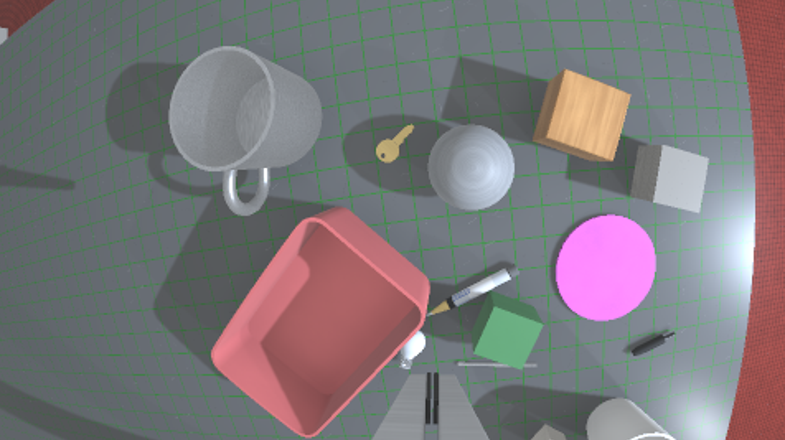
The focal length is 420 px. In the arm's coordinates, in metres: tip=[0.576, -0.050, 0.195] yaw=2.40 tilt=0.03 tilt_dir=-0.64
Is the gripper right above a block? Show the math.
Block: pixel (505, 330)
Where the gripper would land: (445, 238)
Error right in the image ≈ 0.052 m
Error up in the image ≈ -0.066 m
Image right, in the arm's axes = (cos(yaw), sin(yaw)) = (cos(2.40), sin(2.40)) = (-0.737, 0.675)
Image up, in the arm's axes = (-sin(yaw), cos(yaw)) = (-0.675, -0.737)
Move = error right · image right + error up · image up = 0.052 · (-0.737, 0.675) + (-0.066) · (-0.675, -0.737) = (0.006, 0.084) m
Goal = tip + move = (0.576, -0.050) + (0.006, 0.084) = (0.582, 0.034) m
Distance to move = √(0.006² + 0.084²) = 0.084 m
Lined up (within 0.02 m)? 0.084 ≥ 0.02, so no
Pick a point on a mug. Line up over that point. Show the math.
Mug: pixel (236, 117)
Where the gripper would land: (445, 238)
Error right in the image ≈ -0.194 m
Error up in the image ≈ 0.111 m
Image right, in the arm's axes = (cos(yaw), sin(yaw)) = (cos(2.40), sin(2.40)) = (-0.737, 0.675)
Image up, in the arm's axes = (-sin(yaw), cos(yaw)) = (-0.675, -0.737)
Move = error right · image right + error up · image up = -0.194 · (-0.737, 0.675) + 0.111 · (-0.675, -0.737) = (0.068, -0.213) m
Goal = tip + move = (0.576, -0.050) + (0.068, -0.213) = (0.644, -0.263) m
Distance to move = √(0.068² + (-0.213)²) = 0.224 m
Lined up before moving (within 0.02 m)? 0.224 ≥ 0.02, so no
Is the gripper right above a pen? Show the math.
Pen: pixel (477, 289)
Where the gripper would land: (445, 238)
Error right in the image ≈ 0.029 m
Error up in the image ≈ -0.042 m
Image right, in the arm's axes = (cos(yaw), sin(yaw)) = (cos(2.40), sin(2.40)) = (-0.737, 0.675)
Image up, in the arm's axes = (-sin(yaw), cos(yaw)) = (-0.675, -0.737)
Move = error right · image right + error up · image up = 0.029 · (-0.737, 0.675) + (-0.042) · (-0.675, -0.737) = (0.007, 0.051) m
Goal = tip + move = (0.576, -0.050) + (0.007, 0.051) = (0.583, 0.001) m
Distance to move = √(0.007² + 0.051²) = 0.051 m
Lined up (within 0.02 m)? 0.051 ≥ 0.02, so no
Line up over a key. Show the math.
Key: pixel (393, 145)
Where the gripper would land: (445, 238)
Error right in the image ≈ -0.046 m
Error up in the image ≈ 0.080 m
Image right, in the arm's axes = (cos(yaw), sin(yaw)) = (cos(2.40), sin(2.40)) = (-0.737, 0.675)
Image up, in the arm's axes = (-sin(yaw), cos(yaw)) = (-0.675, -0.737)
Move = error right · image right + error up · image up = -0.046 · (-0.737, 0.675) + 0.080 · (-0.675, -0.737) = (-0.020, -0.090) m
Goal = tip + move = (0.576, -0.050) + (-0.020, -0.090) = (0.556, -0.140) m
Distance to move = √((-0.020)² + (-0.090)²) = 0.092 m
Lined up before moving (within 0.02 m)? 0.092 ≥ 0.02, so no
